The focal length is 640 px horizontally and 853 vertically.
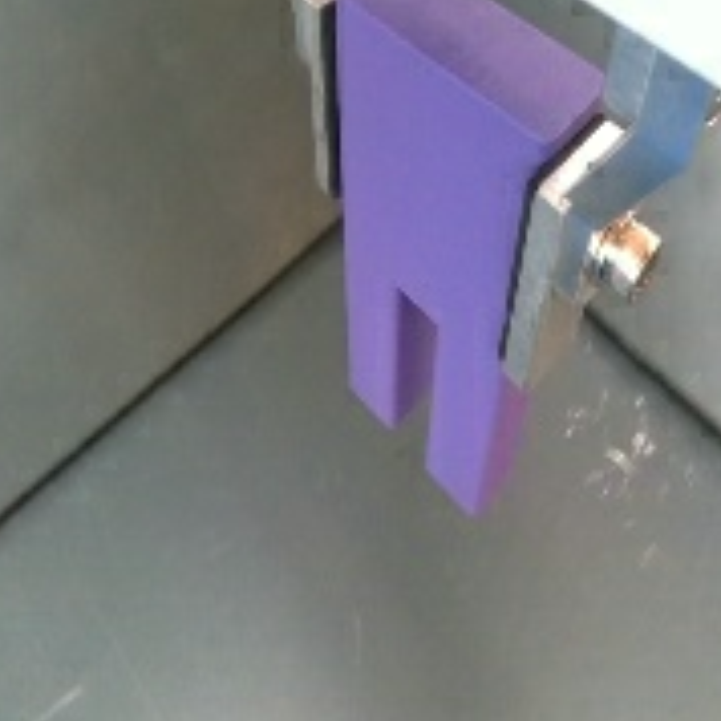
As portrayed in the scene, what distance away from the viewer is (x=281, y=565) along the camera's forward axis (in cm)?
27.9

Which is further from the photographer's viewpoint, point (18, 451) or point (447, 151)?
point (18, 451)

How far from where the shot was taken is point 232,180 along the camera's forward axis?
32.3 centimetres

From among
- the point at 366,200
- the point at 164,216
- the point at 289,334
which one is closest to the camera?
the point at 366,200

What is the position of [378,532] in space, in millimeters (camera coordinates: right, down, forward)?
(8, 58, 284)

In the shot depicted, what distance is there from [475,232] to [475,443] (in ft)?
0.18

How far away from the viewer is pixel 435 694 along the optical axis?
25.4 cm

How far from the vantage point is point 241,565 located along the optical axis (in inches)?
10.96

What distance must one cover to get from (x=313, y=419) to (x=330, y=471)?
0.91 inches

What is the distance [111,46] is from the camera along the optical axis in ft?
0.95

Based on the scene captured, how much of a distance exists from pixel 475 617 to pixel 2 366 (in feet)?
0.71

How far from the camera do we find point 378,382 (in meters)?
0.20

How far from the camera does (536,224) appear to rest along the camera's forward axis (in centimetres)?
11.0

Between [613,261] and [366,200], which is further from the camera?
[366,200]

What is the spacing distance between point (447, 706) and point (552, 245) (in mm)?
186

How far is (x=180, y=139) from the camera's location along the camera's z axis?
1.010 feet

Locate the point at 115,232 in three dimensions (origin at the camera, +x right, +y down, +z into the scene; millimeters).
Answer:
(-111, -44, 296)

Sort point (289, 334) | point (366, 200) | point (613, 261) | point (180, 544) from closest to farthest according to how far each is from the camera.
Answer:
1. point (613, 261)
2. point (366, 200)
3. point (180, 544)
4. point (289, 334)

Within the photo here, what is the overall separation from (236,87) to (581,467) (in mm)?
219

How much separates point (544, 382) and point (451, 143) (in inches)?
8.31

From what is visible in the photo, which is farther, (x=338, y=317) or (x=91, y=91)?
(x=338, y=317)

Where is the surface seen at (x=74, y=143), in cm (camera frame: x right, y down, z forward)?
(-12.4, -7.1, 28.5)

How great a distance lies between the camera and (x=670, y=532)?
11.13 inches
